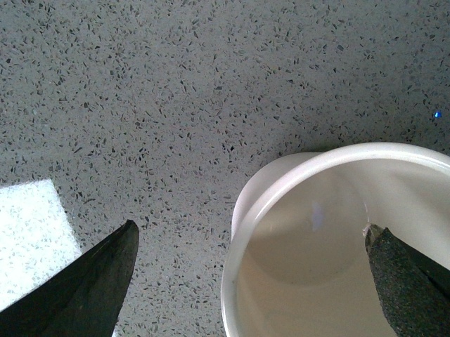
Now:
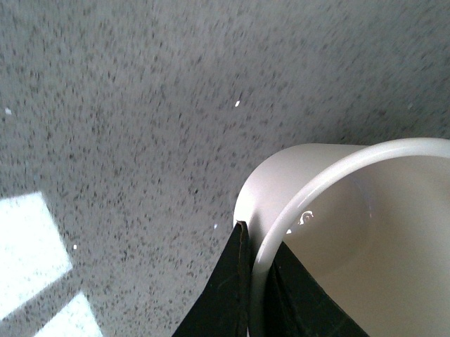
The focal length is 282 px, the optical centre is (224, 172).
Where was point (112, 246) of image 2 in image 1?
[132, 210]
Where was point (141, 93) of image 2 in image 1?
[169, 30]
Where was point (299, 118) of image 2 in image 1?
[358, 61]
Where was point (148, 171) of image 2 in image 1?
[175, 122]
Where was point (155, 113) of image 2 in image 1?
[186, 53]
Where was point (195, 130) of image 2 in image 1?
[233, 75]
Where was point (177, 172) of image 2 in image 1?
[210, 124]
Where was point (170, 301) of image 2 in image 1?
[198, 277]
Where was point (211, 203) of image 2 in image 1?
[250, 162]
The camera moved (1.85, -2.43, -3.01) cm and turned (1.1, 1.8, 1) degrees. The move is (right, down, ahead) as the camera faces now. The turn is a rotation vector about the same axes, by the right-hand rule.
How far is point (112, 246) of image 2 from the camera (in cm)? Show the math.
Same point in image 1: (132, 210)
Lens distortion: small
With the camera's turn undone = (132, 210) rotated by (-1.1, -1.8, -1) degrees = (123, 218)
Shift in y = 218 − 246 = -28 px
Pixels from centre = 218 − 172 = 46 px
Depth = (focal length × move down − pixels from centre × move ahead) / shift = (282 × (-2.43) − 46 × (-3.01)) / (-28) = (-685.26 − (-138.46)) / (-28) = -546.8 / (-28) = 19.5 cm
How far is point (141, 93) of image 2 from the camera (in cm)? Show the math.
Same point in image 1: (169, 30)
Lens distortion: small
With the camera's turn undone = (169, 30) rotated by (-1.1, -1.8, -1) degrees = (158, 37)
Shift in y = 37 − 93 = -56 px
Pixels from centre = 37 − 172 = -135 px
Depth = (focal length × move down − pixels from centre × move ahead) / shift = (282 × (-2.43) − (-135) × (-3.01)) / (-56) = (-685.26 − 406.35) / (-56) = -1091.61 / (-56) = 19.5 cm
